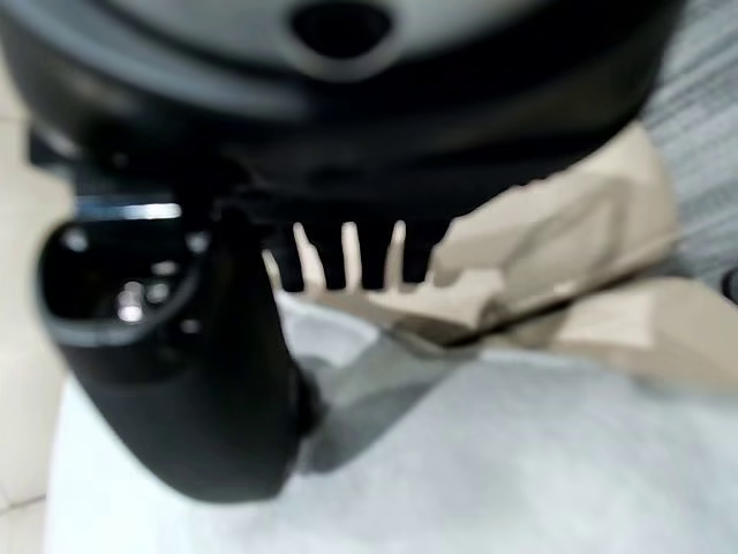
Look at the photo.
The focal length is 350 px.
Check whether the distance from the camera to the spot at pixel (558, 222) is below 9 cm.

Nope

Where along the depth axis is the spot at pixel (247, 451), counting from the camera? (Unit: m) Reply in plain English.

Looking through the camera, the spot at pixel (247, 451) is about 0.078 m away.

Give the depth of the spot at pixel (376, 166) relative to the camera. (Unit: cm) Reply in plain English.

The spot at pixel (376, 166) is at a depth of 5.8 cm.

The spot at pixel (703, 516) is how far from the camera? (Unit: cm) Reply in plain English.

The spot at pixel (703, 516) lies at roughly 7.8 cm from the camera.

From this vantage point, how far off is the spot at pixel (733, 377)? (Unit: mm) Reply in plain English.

The estimated depth of the spot at pixel (733, 377) from the camera is 149 mm.

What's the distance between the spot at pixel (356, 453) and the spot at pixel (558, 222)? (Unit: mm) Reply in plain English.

Measured in 3D, the distance from the spot at pixel (356, 453) to the spot at pixel (558, 222) is 154 mm.

